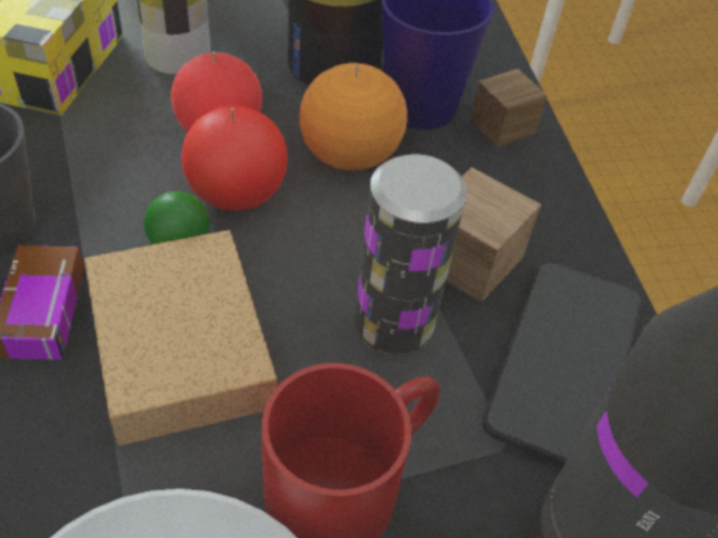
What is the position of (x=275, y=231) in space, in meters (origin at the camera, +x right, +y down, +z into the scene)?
(-0.062, -0.028, 0.602)

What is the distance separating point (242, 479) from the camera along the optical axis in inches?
18.57

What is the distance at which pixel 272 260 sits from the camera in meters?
0.583

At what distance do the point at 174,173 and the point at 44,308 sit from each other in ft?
0.550

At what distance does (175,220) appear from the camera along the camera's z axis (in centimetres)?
54.5

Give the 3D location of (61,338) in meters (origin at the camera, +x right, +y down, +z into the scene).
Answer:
(-0.192, 0.045, 0.512)

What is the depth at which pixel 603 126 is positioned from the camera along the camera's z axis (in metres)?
1.760

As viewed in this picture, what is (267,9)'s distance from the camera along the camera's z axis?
792 millimetres

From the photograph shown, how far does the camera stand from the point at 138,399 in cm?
46.1

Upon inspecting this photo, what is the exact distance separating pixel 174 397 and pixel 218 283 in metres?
0.089

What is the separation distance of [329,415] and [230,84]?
280 mm

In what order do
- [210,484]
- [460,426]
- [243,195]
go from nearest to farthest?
[210,484]
[460,426]
[243,195]

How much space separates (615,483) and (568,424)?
6.35 inches

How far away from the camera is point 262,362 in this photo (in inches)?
19.09

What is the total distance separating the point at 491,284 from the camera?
567 millimetres

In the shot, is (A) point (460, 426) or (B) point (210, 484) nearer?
(B) point (210, 484)

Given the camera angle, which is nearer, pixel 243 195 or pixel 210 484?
pixel 210 484
